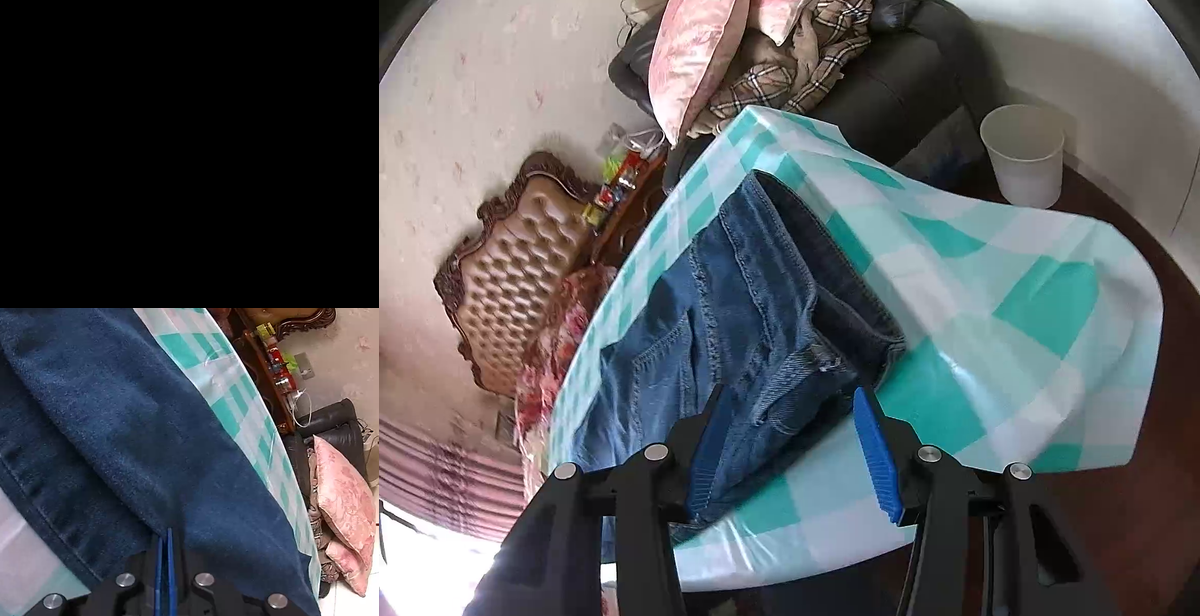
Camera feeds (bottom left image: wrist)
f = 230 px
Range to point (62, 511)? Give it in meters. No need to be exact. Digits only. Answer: 0.11
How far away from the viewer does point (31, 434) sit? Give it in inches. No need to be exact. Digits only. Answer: 4
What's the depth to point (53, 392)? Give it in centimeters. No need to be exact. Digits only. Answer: 11
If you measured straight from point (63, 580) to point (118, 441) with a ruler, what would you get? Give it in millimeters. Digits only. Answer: 86
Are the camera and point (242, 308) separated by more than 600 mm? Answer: Yes
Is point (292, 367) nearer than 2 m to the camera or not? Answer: Yes
